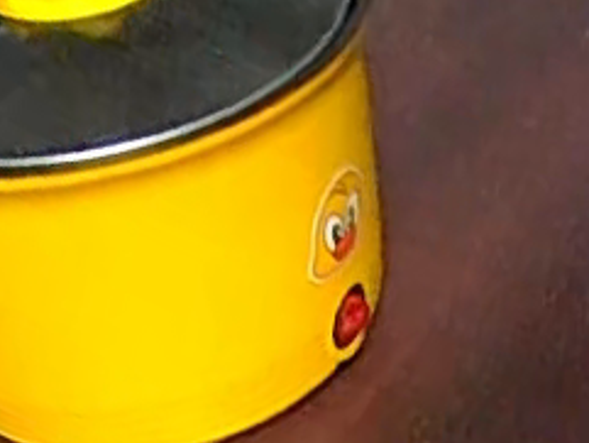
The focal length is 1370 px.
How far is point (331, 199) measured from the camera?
16.79 inches

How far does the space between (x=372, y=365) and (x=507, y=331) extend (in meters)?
0.05

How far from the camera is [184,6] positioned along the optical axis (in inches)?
19.33

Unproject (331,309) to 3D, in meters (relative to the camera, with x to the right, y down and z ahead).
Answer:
(0.012, 0.028, 0.444)

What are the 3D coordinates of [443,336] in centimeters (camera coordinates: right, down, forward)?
(5.0, 3.9, 46.0)

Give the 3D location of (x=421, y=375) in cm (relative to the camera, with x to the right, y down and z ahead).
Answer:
(4.3, 5.2, 45.9)

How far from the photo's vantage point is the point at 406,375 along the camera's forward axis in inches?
18.08

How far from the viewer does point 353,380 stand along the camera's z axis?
0.46 m

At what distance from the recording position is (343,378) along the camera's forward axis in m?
0.46

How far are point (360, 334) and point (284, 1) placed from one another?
0.12 metres

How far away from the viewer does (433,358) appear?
0.46m

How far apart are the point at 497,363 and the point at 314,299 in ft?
0.22

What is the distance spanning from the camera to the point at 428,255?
1.514 ft

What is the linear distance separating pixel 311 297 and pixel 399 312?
0.129 feet

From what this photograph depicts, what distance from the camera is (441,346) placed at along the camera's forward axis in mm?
460

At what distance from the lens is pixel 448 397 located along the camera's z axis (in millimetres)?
456
